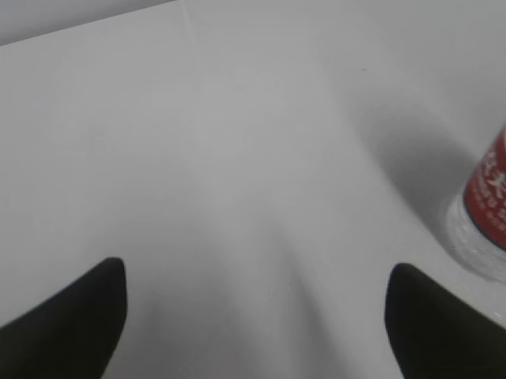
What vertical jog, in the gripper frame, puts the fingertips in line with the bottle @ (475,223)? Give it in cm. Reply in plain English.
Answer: For the arm to point straight at the bottle @ (475,223), its up/down shift in the tool frame is 2.3 centimeters down.
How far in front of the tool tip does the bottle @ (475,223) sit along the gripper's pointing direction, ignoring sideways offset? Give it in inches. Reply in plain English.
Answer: The fingertips would draw level with the bottle @ (475,223) after a forward move of 3.2 inches.
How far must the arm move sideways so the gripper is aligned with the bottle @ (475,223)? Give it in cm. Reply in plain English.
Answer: The off-center distance of the bottle @ (475,223) from the gripper centerline is 11.3 centimeters to the right.
